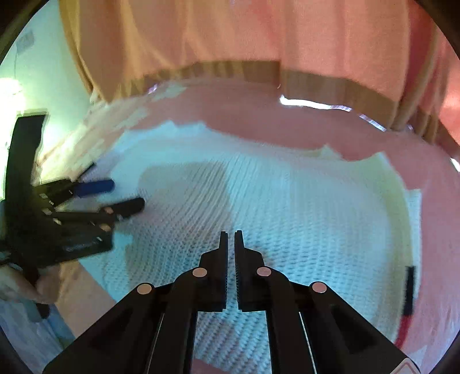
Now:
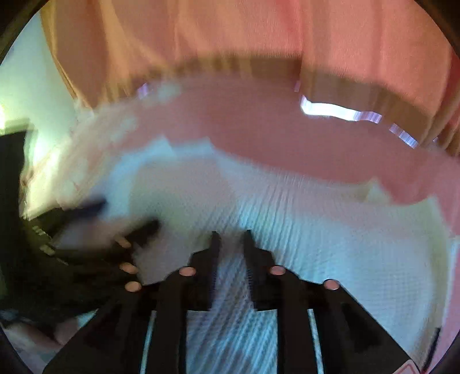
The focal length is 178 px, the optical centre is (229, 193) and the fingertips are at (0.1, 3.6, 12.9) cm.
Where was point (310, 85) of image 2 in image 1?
[286, 81]
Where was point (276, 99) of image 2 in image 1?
[260, 95]
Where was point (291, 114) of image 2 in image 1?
[270, 104]
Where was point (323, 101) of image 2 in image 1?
[298, 94]
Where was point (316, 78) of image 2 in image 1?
[289, 75]
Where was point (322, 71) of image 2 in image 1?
[295, 70]
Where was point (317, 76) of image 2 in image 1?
[291, 73]
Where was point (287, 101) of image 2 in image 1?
[269, 96]
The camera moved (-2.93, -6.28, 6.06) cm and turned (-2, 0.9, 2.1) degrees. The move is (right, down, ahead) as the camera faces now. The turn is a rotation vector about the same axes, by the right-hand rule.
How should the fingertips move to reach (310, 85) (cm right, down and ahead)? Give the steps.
In image 1: (286, 81)
Lens distortion: too large to triangulate
Depth ≈ 22.2 cm
Right of the camera ≈ 12.8 cm
Down from the camera ≈ -17.1 cm
From the fingertips = (right, down, depth) - fingertips = (12.8, -17.1, 22.2) - (0.1, 3.6, 12.9) = (12.7, -20.7, 9.3) cm
Between the fingers? no
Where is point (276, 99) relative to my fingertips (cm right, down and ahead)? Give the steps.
In image 1: (260, 95)
Lens distortion: too large to triangulate
Depth ≈ 27.5 cm
Right of the camera ≈ 8.3 cm
Down from the camera ≈ -16.5 cm
From the fingertips = (right, down, depth) - fingertips = (8.3, -16.5, 27.5) - (0.1, 3.6, 12.9) = (8.2, -20.1, 14.6) cm
Between the fingers? no
